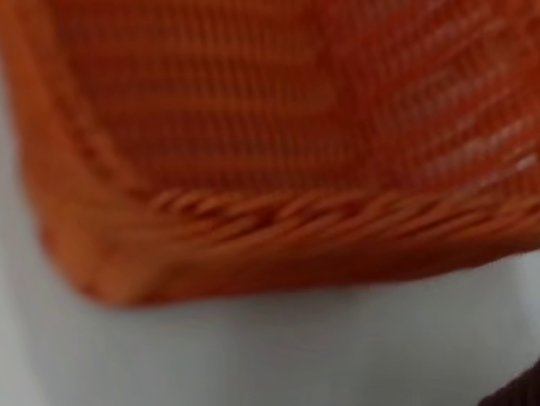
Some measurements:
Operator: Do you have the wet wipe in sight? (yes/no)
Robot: no
Operator: Find the distance between the surface at [314, 306] and the camera. I need it in inches. A rough figure will do.
Robot: Estimated at 14 inches.
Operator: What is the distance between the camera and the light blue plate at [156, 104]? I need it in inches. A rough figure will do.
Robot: I can't see the light blue plate here.
Operator: Tell me how far it is between the surface at [117, 81] and the surface at [462, 308]. I need it in inches. A rough figure will do.
Robot: Estimated: 6 inches.
